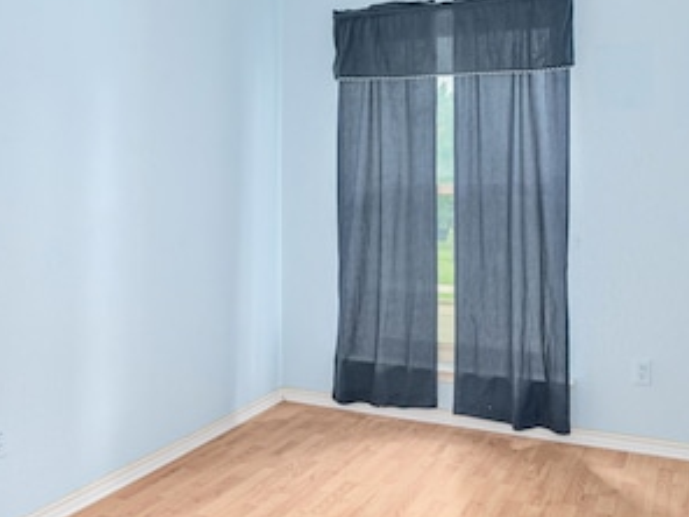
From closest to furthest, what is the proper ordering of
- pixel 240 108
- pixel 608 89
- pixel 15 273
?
pixel 15 273 → pixel 608 89 → pixel 240 108

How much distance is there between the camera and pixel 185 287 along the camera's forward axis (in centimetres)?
352

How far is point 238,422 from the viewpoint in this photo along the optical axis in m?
3.92

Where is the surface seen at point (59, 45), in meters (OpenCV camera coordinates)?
(-1.07, -0.82, 2.80)

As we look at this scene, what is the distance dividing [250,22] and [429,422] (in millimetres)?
2343

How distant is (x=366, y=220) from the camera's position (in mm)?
3886

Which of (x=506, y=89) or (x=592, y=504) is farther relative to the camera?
(x=506, y=89)

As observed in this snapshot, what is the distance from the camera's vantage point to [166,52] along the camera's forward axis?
10.8 ft

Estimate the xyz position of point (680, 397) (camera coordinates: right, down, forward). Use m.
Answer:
(1.56, 0.63, 3.22)

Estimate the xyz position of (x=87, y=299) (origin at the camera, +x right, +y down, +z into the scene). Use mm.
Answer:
(-1011, 150, 3008)

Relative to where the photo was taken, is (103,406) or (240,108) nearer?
(103,406)

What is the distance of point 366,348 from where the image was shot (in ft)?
13.0

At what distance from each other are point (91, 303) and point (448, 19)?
84.1 inches

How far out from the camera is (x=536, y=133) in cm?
336

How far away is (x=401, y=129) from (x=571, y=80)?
36.0 inches

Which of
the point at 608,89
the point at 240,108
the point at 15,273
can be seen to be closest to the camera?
the point at 15,273

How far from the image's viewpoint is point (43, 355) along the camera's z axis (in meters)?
2.84

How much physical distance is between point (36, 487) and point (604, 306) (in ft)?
8.17

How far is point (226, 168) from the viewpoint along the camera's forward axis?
3.74 meters

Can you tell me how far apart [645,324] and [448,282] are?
1.02m

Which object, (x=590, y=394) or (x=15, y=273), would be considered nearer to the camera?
(x=15, y=273)

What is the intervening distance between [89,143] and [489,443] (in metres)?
2.28

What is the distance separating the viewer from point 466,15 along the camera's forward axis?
3472 millimetres
